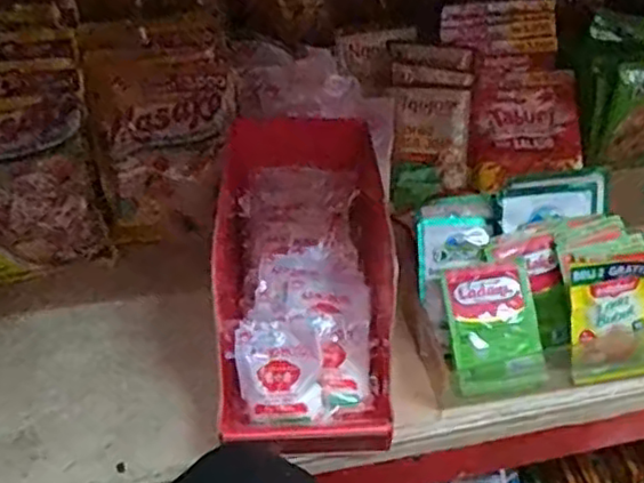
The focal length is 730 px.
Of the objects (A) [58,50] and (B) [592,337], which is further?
(A) [58,50]

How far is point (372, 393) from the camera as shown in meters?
0.484

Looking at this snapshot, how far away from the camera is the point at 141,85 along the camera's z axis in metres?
0.650

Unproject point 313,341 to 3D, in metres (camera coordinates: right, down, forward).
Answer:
(-0.005, 0.066, 0.466)

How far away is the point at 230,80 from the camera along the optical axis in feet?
2.156

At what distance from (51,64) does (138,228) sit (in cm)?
14.7

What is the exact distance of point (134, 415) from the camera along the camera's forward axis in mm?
504

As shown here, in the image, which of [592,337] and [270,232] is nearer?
[592,337]

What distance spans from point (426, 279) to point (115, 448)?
25.0 cm

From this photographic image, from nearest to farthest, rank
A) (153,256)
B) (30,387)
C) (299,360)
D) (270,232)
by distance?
(299,360), (30,387), (270,232), (153,256)

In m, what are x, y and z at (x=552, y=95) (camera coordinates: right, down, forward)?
(0.227, -0.142, 0.717)

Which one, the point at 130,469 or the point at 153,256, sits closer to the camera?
the point at 130,469

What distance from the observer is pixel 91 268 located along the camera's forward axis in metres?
0.628

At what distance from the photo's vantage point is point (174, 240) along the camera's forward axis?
2.135ft

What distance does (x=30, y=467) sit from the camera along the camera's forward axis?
0.473 m

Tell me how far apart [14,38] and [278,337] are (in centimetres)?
35.2

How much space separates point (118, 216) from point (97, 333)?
11.3 cm

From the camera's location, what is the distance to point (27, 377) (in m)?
0.537

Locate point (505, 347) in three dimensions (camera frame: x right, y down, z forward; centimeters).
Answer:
(13.4, 7.8, 51.6)

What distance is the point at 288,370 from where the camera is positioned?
464 mm

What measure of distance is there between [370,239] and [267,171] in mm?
105

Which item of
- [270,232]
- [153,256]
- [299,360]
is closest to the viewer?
[299,360]

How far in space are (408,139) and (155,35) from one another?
23.8 centimetres
